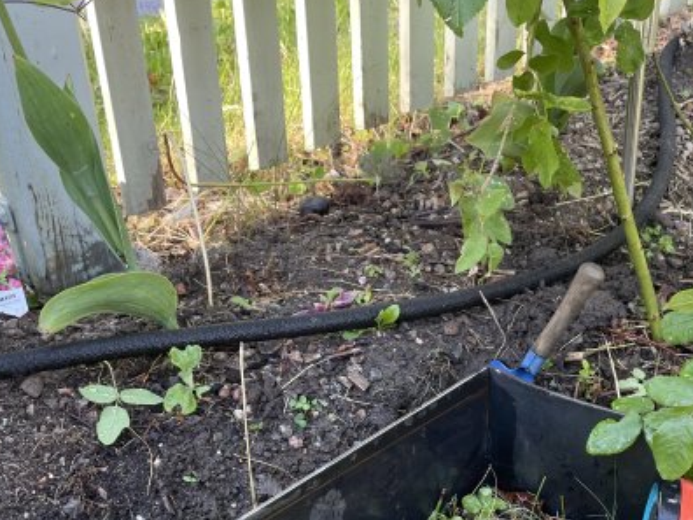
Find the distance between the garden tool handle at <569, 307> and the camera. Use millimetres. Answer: 1397 mm
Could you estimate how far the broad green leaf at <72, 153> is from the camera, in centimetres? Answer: 135.4 cm
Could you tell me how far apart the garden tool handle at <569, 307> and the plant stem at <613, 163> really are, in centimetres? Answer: 15.8 cm
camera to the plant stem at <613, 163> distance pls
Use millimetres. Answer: 1431 mm
